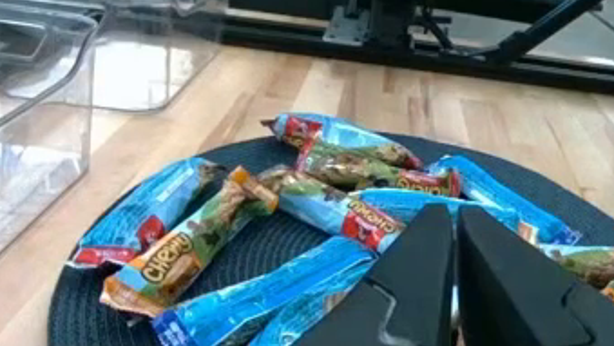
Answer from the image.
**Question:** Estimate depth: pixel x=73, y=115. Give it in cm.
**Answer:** The depth is 41.8 cm.

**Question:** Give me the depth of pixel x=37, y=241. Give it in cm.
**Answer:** About 31.5 cm from the camera.

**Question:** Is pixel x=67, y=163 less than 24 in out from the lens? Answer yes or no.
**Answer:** yes

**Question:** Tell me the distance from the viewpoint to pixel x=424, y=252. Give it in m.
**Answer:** Around 0.083 m.

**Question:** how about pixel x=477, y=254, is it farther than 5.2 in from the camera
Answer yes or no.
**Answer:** no

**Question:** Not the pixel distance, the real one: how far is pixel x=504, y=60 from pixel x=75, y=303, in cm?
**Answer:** Around 53.1 cm.

